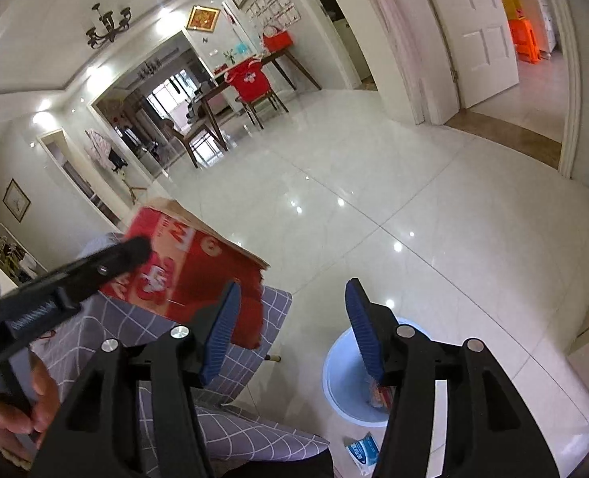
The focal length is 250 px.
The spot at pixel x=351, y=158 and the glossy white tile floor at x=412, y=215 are 0.63 metres apart.
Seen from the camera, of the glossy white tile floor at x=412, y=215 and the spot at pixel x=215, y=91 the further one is the spot at pixel x=215, y=91.
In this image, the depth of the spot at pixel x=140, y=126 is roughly 3.88 metres.
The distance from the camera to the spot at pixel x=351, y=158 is 1.40 metres.
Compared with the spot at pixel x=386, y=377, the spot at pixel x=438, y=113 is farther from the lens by 1.05 metres.
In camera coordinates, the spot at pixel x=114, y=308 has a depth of 0.22 metres.
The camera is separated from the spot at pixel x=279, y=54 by 2.34 metres.
